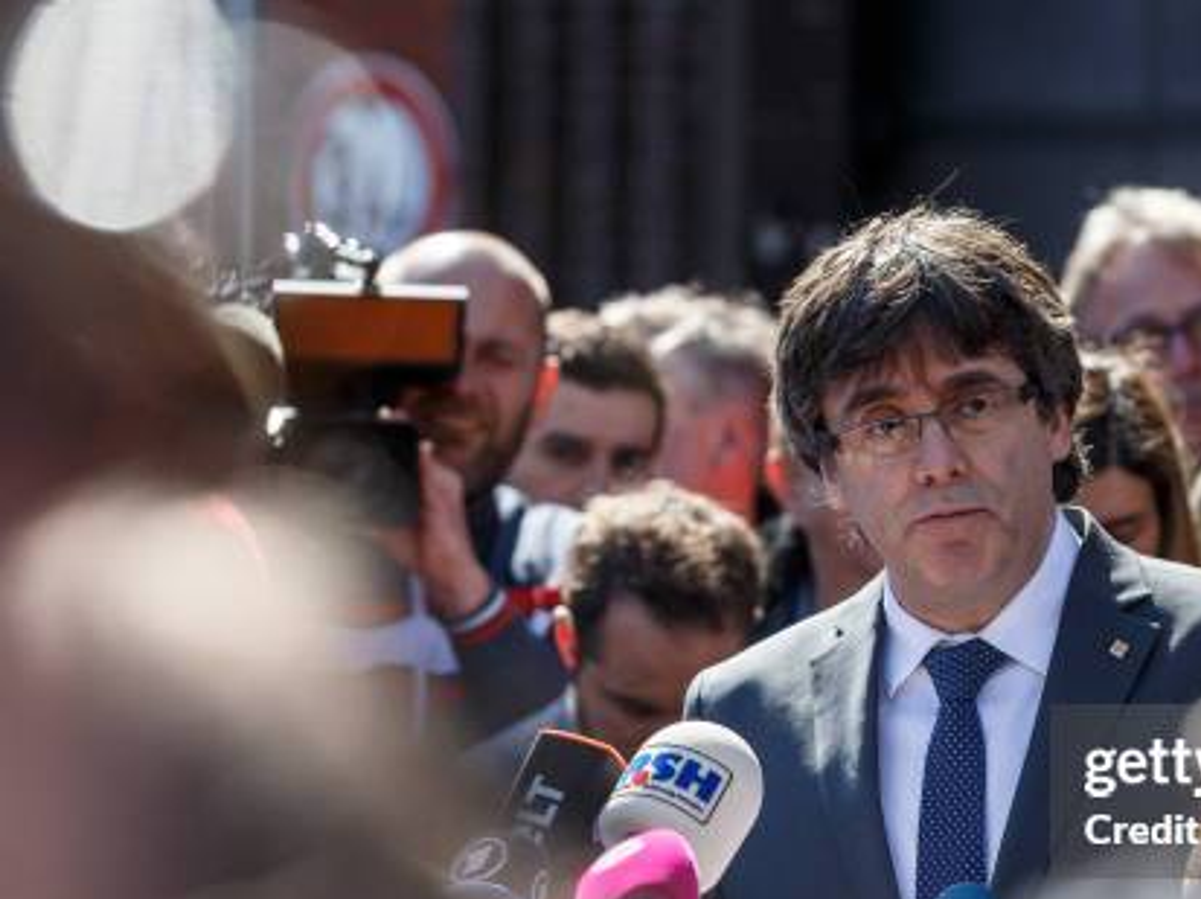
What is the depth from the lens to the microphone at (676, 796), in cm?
569.5
